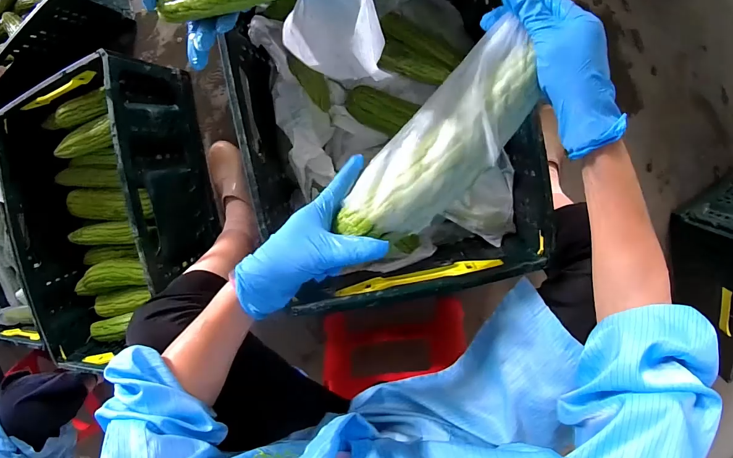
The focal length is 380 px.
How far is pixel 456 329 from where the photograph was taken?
72.3 cm

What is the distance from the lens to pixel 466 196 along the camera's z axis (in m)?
0.618

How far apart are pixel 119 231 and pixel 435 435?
72.9 cm

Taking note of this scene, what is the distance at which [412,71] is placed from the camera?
0.609 m

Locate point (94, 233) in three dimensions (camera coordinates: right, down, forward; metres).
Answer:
(-0.601, 0.028, 0.694)

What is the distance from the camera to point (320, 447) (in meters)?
0.247

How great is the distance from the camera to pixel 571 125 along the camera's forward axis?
0.824 feet

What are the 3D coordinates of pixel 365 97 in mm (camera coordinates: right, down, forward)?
(2, -216, 602)

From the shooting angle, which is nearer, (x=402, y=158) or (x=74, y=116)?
(x=402, y=158)

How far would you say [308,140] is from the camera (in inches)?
22.61

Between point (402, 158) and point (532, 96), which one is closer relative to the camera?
point (532, 96)

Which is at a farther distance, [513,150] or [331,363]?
[331,363]

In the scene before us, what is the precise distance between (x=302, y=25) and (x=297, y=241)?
21.5cm

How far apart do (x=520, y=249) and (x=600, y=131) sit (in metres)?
0.342

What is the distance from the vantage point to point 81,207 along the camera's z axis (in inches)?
27.63

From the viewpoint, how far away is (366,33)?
0.856ft

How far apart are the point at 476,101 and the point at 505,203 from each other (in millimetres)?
363

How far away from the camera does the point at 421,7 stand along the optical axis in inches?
23.74

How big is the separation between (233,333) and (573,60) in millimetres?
375

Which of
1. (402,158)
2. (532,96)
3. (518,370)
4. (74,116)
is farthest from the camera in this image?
(74,116)

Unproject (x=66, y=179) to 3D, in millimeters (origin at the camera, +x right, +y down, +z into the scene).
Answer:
(-688, -95, 673)

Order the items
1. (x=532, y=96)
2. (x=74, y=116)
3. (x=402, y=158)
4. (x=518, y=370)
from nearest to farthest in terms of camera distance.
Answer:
(x=532, y=96), (x=402, y=158), (x=518, y=370), (x=74, y=116)

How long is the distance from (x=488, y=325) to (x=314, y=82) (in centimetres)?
45.8
